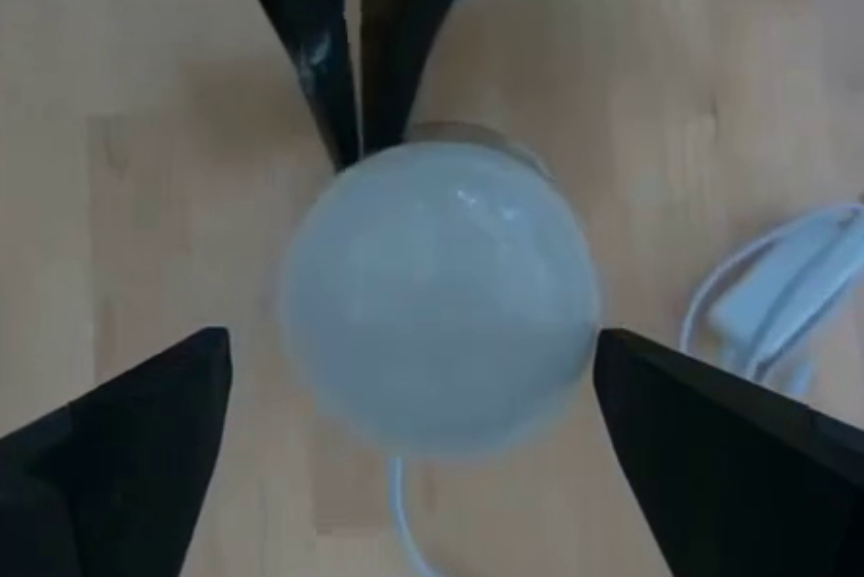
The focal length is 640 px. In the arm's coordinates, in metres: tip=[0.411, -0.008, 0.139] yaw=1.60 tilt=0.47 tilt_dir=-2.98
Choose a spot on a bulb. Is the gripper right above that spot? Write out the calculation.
Bulb: pixel (435, 296)
Spot straight below the gripper: (414, 349)
Gap right in the image ≈ 0.004 m
Gap up in the image ≈ 0.009 m
Image right, in the arm's axes = (cos(yaw), sin(yaw)) = (cos(1.60), sin(1.60)) = (-0.029, 1.000)
Image up, in the arm's axes = (-sin(yaw), cos(yaw)) = (-1.000, -0.029)
Move = gap right * image right + gap up * image up = 0.004 * (-0.029, 1.000) + 0.009 * (-1.000, -0.029) = (-0.009, 0.004) m
Target = tip + move = (0.411, -0.008) + (-0.009, 0.004) = (0.402, -0.004) m
Length of the move = sqrt((-0.009)^2 + 0.004^2) = 0.010 m
Lined up (within 0.02 m)? 0.010 < 0.02, so yes
